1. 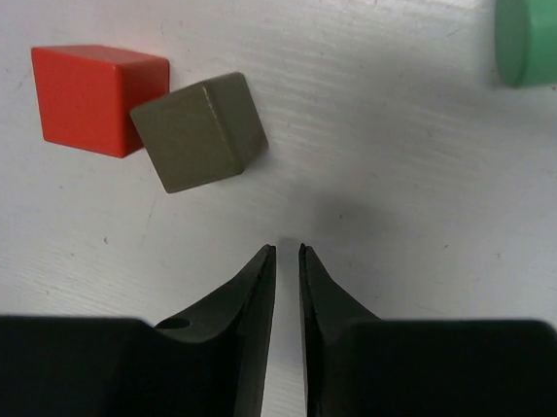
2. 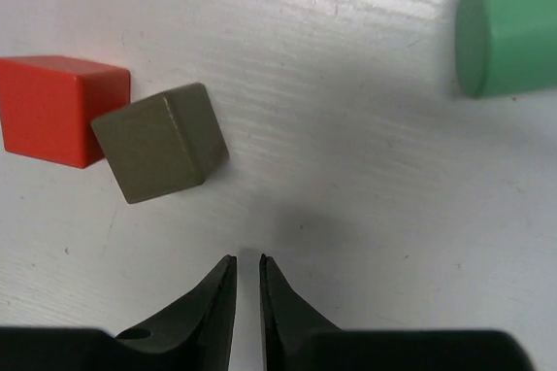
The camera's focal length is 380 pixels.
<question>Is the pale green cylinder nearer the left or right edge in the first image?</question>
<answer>right</answer>
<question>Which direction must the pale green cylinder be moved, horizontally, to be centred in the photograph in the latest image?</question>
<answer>left</answer>
